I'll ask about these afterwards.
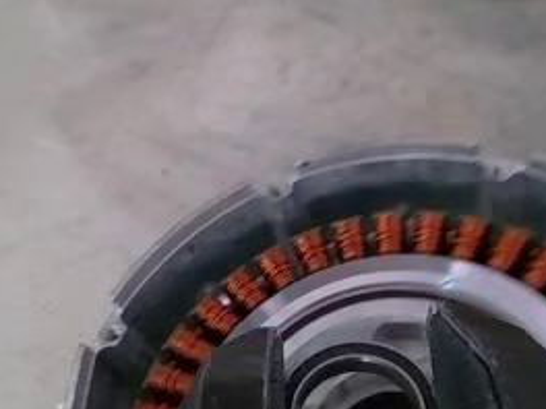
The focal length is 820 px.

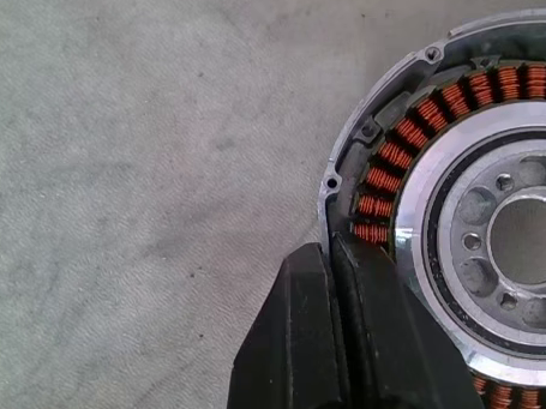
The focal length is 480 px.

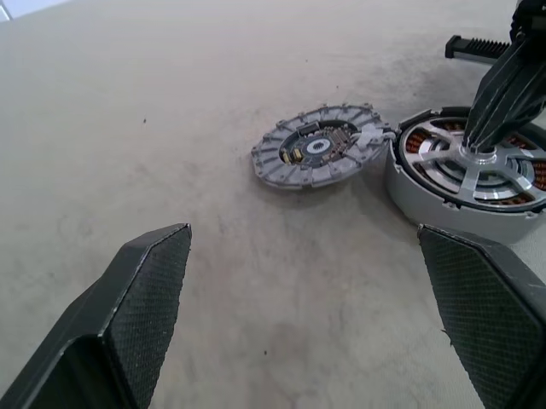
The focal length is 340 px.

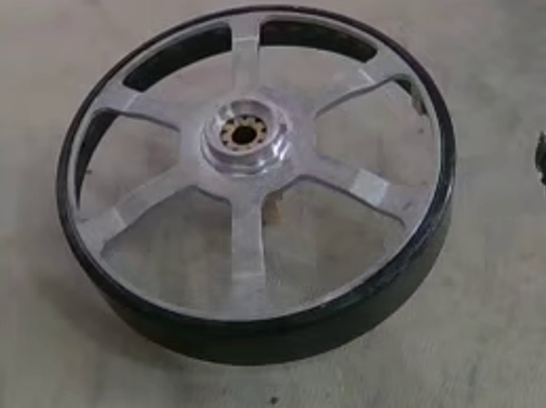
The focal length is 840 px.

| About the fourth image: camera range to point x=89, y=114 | 7 inches. |
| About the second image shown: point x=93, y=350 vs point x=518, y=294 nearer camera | Point x=518, y=294. |
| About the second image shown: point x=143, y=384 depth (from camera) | 5 inches. |
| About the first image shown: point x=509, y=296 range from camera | 4 inches. |
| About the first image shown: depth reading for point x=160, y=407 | 5 inches. |
